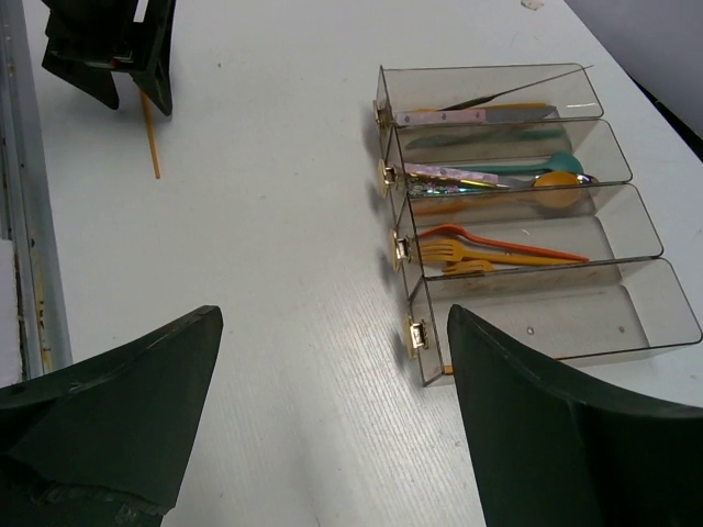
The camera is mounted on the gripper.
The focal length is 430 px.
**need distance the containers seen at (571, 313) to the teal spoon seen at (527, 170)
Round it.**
Roughly 16 cm.

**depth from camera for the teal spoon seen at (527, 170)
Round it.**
Roughly 47 cm.

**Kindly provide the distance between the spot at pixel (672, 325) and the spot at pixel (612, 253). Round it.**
Roughly 10 cm.

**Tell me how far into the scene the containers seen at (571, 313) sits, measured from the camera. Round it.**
Roughly 41 cm.

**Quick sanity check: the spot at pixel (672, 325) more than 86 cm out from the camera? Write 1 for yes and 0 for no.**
0

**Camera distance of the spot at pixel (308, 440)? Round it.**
Roughly 35 cm.

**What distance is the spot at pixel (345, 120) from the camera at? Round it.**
Roughly 49 cm.

